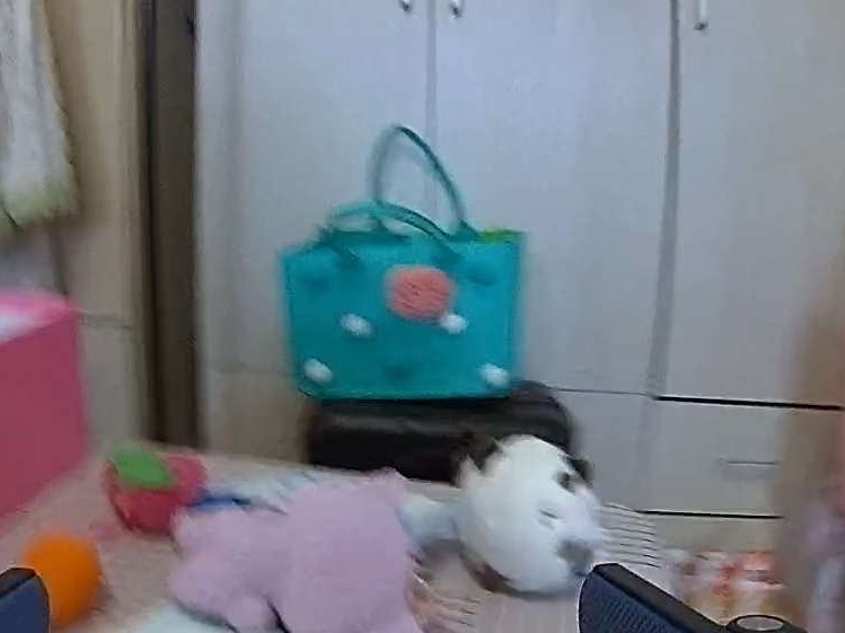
- To line the white panda plush at (526, 522) up vertically with the purple plush at (325, 563) in the picture, must the white panda plush at (526, 522) slide to the left?
- yes
- Would the claim that the teal bag at (401, 304) is larger than the white panda plush at (526, 522) be incorrect for the real objects?
- no
